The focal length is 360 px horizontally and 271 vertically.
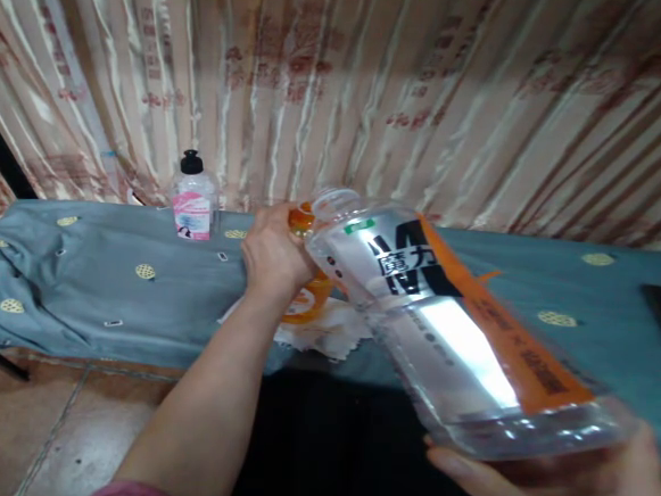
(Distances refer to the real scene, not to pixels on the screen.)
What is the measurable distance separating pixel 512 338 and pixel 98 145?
1056 millimetres

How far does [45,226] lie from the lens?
19.45 inches

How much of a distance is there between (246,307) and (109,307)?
0.256 metres

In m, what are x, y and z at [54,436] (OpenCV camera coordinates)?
(-0.542, 0.520, 0.615)

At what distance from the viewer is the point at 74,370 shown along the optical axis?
0.728 m

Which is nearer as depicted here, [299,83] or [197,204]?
[197,204]

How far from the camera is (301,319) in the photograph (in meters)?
0.493

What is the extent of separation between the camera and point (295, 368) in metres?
0.440

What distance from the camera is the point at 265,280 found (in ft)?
1.062

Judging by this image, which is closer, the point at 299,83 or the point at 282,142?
the point at 299,83

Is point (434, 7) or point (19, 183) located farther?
point (434, 7)

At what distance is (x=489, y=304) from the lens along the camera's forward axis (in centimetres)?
23.7

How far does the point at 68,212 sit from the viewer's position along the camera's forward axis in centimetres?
56.4

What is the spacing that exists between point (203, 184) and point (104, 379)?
2.189 feet

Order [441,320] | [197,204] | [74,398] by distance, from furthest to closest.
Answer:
1. [74,398]
2. [197,204]
3. [441,320]

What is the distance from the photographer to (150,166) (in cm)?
88.8

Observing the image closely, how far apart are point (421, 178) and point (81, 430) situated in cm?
108.1

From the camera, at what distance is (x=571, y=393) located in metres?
0.207

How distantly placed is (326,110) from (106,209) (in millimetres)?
553

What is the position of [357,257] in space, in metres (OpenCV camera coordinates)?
(0.015, 0.008, 0.257)

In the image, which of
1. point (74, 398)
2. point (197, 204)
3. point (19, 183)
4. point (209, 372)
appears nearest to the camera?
point (209, 372)

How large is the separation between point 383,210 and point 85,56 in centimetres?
85.9

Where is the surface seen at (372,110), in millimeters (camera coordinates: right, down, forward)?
(80, -386, 843)
